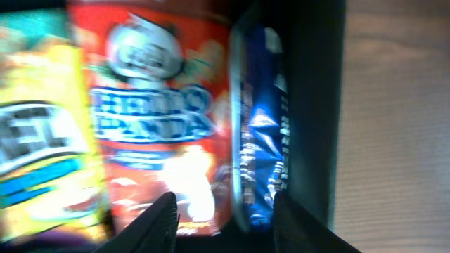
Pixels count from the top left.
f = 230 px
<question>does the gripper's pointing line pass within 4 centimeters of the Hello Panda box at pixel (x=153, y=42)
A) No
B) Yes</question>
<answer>A</answer>
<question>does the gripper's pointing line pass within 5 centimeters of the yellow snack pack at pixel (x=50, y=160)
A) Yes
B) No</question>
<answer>B</answer>
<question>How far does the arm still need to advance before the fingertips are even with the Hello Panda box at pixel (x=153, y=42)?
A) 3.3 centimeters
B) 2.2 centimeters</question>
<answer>A</answer>
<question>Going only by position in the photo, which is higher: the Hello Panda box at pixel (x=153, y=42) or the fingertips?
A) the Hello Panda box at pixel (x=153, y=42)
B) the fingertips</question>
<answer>A</answer>
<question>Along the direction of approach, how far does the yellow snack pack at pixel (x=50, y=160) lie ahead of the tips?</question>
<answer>3.2 centimeters.</answer>
